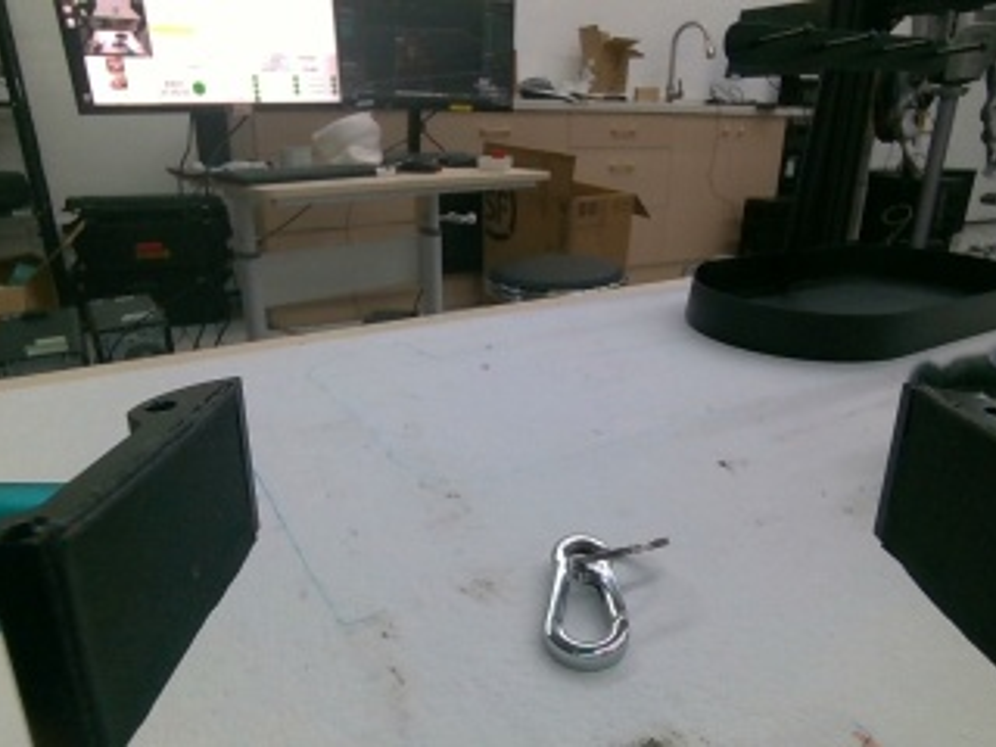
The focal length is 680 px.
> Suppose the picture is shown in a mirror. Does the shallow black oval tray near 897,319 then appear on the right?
No.
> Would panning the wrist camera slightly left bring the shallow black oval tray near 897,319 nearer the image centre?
No.
